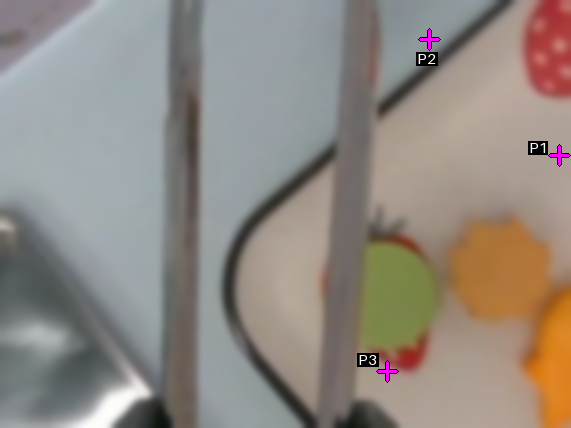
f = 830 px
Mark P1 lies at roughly 36 cm from the camera.
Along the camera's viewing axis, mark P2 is 37 cm out.
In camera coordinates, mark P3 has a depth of 35 cm.
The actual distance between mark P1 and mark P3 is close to 12 cm.
